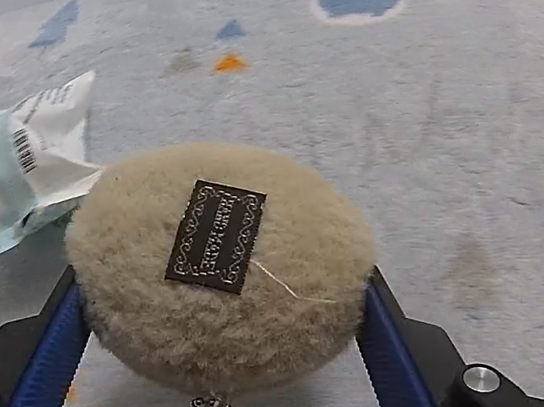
From the image, the width of the beige fuzzy ball is estimated at 6.6 cm.
The distance from the camera to the beige fuzzy ball comes out to 9.6 cm.
